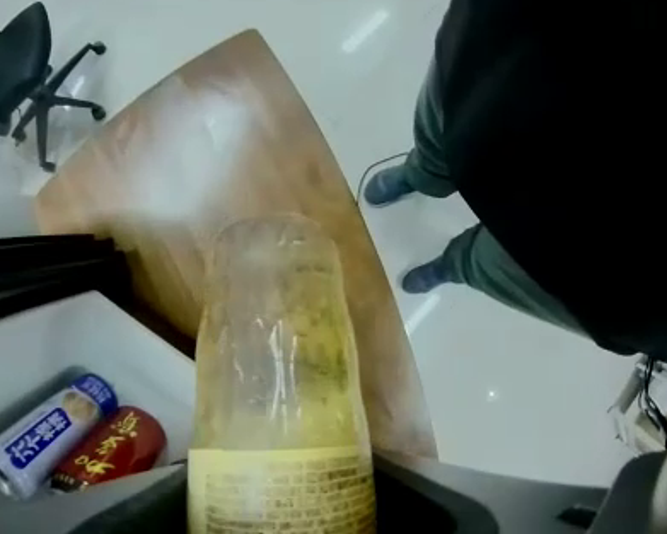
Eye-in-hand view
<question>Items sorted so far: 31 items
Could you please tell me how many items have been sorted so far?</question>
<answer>31 items</answer>
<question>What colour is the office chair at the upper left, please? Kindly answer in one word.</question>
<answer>Black</answer>
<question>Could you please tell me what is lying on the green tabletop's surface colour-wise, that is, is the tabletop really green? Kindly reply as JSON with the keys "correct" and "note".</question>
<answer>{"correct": false, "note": "The tabletop is brown and looks like wood, not green."}</answer>
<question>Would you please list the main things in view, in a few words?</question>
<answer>Bottle, two cans, white bin, table, chair, person</answer>
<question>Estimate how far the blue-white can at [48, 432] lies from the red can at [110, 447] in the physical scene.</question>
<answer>2.2 in</answer>
